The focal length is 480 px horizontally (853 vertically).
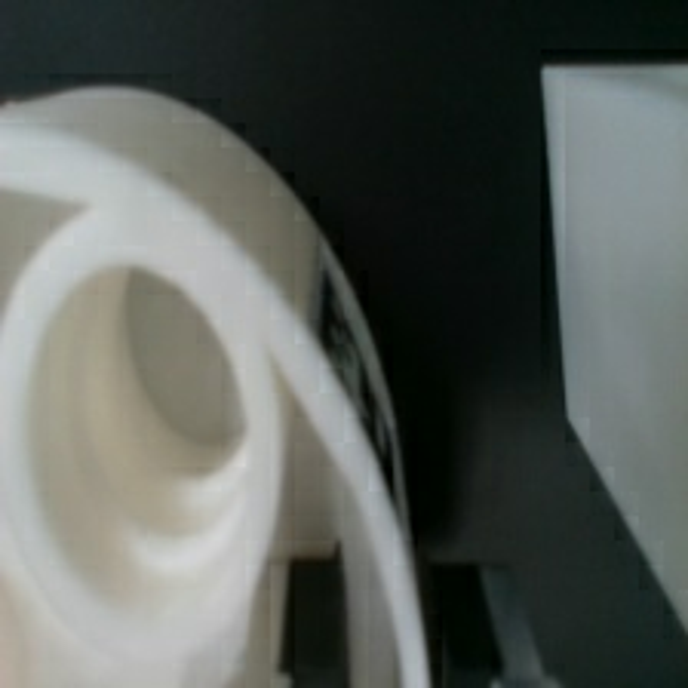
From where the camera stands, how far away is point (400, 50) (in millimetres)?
76

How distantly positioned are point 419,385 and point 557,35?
39mm

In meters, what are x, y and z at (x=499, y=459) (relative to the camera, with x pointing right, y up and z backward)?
(0.028, -0.013, -0.091)

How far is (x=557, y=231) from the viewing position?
0.08 m

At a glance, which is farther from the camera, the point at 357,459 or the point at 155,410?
the point at 155,410

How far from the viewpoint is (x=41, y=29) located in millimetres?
76

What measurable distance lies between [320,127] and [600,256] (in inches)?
1.68

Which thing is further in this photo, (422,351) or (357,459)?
(422,351)

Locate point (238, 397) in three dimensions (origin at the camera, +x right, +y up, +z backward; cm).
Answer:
(-1.8, -0.5, -7.9)

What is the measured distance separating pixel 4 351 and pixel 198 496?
2.8cm

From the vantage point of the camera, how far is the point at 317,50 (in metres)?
0.08

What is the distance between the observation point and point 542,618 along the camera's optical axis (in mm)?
97

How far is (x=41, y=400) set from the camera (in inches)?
2.21

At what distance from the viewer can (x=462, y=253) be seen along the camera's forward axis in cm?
8.3

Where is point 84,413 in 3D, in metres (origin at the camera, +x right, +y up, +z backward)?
(-0.035, -0.006, -0.064)

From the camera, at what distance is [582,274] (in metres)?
0.07

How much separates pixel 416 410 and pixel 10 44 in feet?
0.24

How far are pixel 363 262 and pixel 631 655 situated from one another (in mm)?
72

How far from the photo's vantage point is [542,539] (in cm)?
9.4

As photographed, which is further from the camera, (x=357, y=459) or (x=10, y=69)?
(x=10, y=69)

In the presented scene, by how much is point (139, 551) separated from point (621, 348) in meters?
0.07
